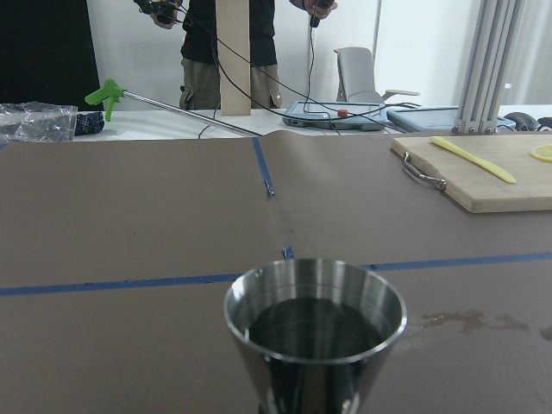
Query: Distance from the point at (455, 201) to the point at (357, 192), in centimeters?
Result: ~11.3 cm
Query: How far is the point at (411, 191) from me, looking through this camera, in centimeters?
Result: ~49.6 cm
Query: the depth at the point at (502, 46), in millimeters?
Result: ~650 mm
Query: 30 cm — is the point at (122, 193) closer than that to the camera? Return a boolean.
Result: false
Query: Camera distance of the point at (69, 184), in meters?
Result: ~0.505 m
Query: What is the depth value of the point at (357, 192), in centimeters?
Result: ~49.0 cm
